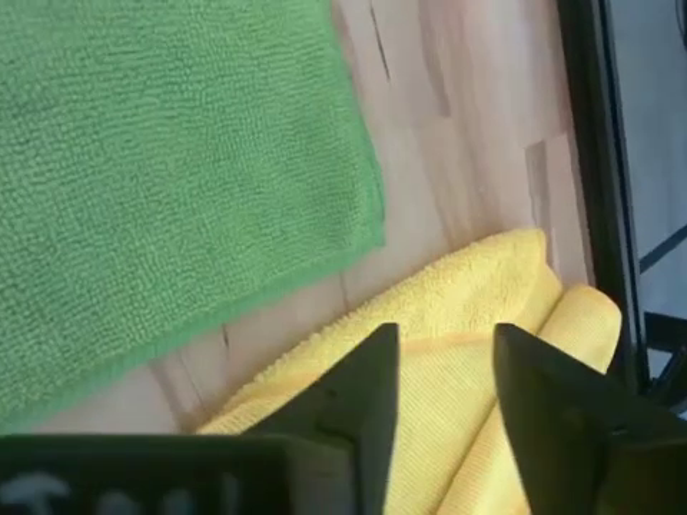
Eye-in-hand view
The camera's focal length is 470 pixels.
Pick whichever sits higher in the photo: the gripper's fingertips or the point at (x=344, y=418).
the gripper's fingertips
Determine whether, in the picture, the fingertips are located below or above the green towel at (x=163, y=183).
below
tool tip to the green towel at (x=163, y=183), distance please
around 3.9 inches
